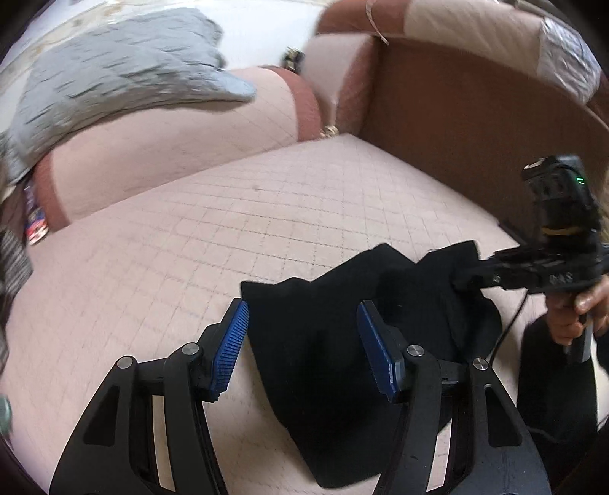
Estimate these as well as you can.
What's the distance from my viewpoint to the brown armrest seen at (457,114)? Report lengths in inches. Reply in plain English.
Answer: The depth of the brown armrest seen at (457,114) is 16.4 inches.
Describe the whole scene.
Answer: A piece of black fabric lies on a pink quilted sofa with brown trim, and a grey cushion rests at the back left. A gripper with blue pads reaches in from the bottom of the view. On the right, a hand holds another black gripper close to the fabric.
If I'm looking through this camera, how far away is the pink quilted sofa seat seen at (190,248)? Report lengths in inches. Reply in plain English.
Answer: In camera coordinates, the pink quilted sofa seat seen at (190,248) has a depth of 11.5 inches.
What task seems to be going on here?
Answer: Two hand-held grippers seem to be being used to handle or fold a piece of black cloth.
Please give distance of the brown armrest seen at (457,114) from the surface at (212,63). Report lengths in inches. Reply in plain English.
Answer: The estimated distance from the surface at (212,63) to the brown armrest seen at (457,114) is 22.9 inches.
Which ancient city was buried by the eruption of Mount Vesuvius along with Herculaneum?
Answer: Pompeii
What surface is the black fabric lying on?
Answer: A pink quilted sofa seat
